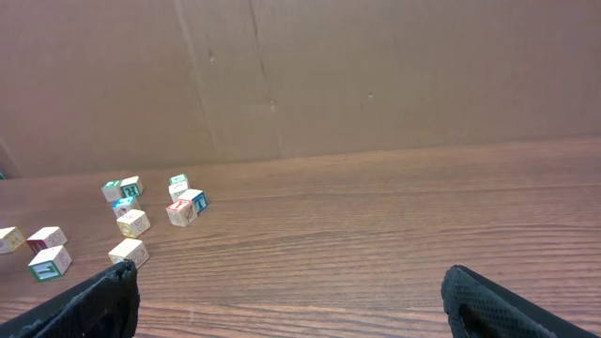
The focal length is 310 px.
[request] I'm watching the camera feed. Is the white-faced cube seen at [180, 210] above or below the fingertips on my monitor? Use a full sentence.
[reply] In the image, the white-faced cube seen at [180, 210] is above the fingertips.
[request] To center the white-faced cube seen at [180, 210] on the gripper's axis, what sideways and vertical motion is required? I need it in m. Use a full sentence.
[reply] The gripper should go 0.180 metres to the left and 0.179 metres down.
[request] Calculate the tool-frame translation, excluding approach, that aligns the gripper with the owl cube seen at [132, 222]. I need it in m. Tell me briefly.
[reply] Go 0.249 metres to the left and 0.191 metres down.
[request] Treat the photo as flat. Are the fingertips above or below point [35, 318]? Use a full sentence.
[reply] In the photo, the fingertips are above point [35, 318].
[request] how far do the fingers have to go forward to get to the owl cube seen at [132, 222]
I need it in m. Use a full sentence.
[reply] The fingertips would draw even with the owl cube seen at [132, 222] after a forward move of 0.305 metres.
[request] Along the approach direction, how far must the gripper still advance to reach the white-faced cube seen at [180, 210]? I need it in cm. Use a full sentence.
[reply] The axial distance from the jaws to the white-faced cube seen at [180, 210] is 31.9 centimetres.
